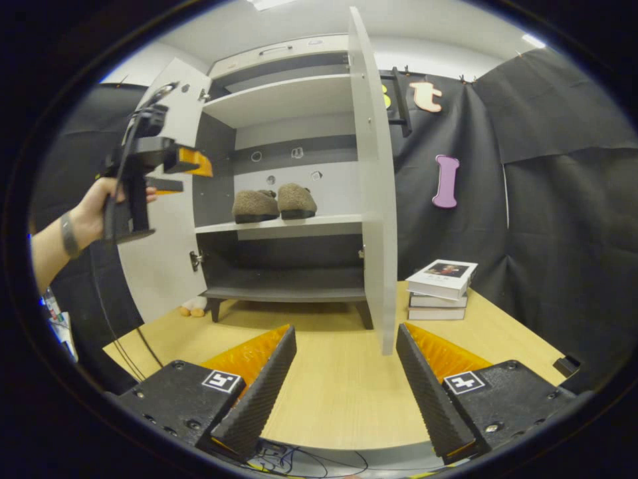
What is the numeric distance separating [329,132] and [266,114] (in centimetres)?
25.5

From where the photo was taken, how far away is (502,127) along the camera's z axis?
60.9 cm

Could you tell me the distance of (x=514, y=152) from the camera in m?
0.60

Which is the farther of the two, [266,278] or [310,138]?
[310,138]

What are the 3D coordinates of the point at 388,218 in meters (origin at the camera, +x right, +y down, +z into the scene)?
(0.070, -0.024, 0.206)

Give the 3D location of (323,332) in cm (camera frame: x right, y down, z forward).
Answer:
(0.5, 26.4, 49.0)

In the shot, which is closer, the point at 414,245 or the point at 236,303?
the point at 236,303

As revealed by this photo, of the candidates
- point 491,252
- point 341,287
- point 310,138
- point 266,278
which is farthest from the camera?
point 491,252

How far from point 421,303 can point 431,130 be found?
89.6 centimetres

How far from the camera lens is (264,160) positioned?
2.465 ft

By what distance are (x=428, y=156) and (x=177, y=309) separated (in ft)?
4.36

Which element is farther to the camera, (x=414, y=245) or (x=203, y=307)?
(x=414, y=245)

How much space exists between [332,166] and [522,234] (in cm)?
95.8

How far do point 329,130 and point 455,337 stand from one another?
2.791 ft

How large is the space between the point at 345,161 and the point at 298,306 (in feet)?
1.90

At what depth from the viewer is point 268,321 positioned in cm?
56.7

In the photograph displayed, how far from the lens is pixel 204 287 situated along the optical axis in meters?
0.54

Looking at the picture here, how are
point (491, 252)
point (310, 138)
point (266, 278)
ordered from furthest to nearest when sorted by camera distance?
point (491, 252)
point (310, 138)
point (266, 278)

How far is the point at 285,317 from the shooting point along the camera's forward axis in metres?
0.59

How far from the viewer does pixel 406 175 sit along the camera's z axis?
2.869 ft

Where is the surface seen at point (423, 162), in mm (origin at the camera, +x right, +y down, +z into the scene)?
(475, -414, 845)

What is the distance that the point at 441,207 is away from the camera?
86.6 cm

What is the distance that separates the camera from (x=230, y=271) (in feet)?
2.35
